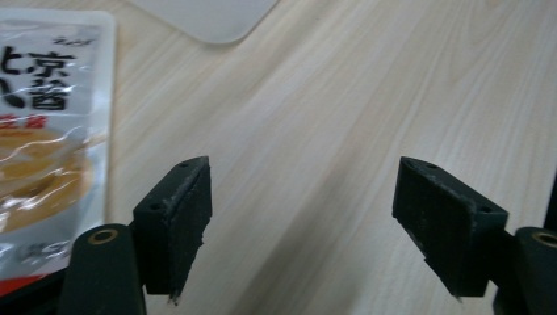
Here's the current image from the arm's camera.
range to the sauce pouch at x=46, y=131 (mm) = 127
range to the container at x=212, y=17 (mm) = 176
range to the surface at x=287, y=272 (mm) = 126
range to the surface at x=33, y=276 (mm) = 107
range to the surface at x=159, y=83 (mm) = 157
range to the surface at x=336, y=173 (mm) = 145
